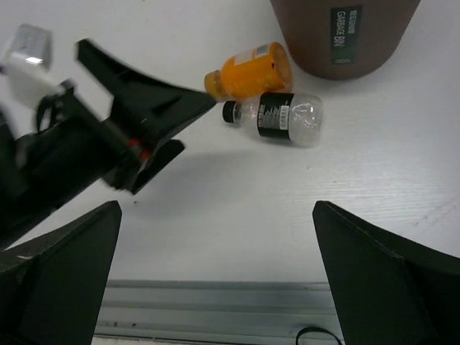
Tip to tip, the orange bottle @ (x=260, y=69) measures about 4.8 in.
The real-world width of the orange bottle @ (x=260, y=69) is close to 2.4 in.
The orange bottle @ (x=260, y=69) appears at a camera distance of 16.6 in.
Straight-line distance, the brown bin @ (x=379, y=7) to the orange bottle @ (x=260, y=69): 6.4 in.
